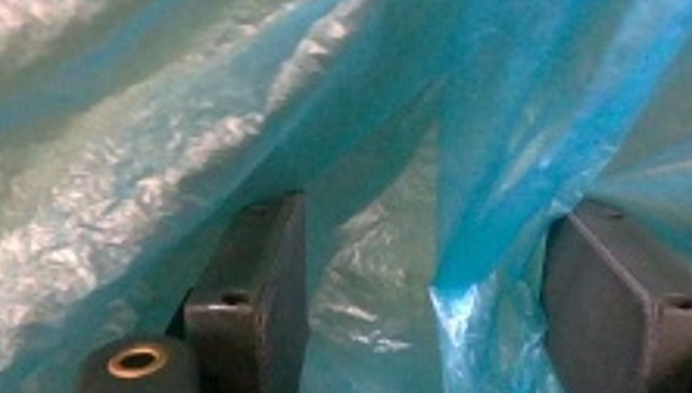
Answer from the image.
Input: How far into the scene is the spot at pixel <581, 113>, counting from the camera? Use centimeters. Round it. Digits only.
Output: 10
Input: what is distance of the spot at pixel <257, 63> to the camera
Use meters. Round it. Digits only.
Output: 0.09
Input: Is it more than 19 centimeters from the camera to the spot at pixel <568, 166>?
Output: Nope
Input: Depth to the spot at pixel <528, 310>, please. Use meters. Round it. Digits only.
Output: 0.10
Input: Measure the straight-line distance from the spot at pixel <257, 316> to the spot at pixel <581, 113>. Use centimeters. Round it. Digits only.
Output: 5
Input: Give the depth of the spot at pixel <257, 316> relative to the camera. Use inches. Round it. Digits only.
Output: 3
